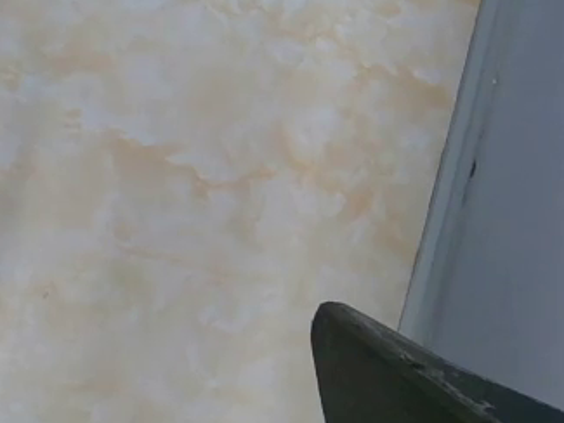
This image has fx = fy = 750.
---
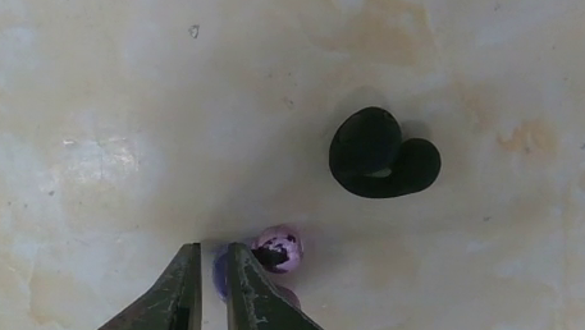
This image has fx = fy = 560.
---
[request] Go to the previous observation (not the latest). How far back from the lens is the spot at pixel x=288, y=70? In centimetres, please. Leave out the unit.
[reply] 33.7
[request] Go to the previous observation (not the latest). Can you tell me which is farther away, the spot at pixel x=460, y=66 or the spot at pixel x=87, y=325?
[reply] spot at pixel x=460, y=66
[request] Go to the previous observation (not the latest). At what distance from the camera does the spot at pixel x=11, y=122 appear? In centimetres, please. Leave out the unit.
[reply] 27.2
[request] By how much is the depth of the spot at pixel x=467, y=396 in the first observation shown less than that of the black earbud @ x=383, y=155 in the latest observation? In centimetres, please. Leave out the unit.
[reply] 3.4
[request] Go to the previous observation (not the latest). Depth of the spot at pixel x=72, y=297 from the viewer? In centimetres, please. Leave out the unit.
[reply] 29.3
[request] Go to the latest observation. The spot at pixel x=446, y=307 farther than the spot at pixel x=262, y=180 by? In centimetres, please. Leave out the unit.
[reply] 2.3
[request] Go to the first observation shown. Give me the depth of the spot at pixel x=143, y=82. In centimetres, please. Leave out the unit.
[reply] 30.0
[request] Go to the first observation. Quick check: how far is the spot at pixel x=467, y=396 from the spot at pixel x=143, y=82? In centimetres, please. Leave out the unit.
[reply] 22.5
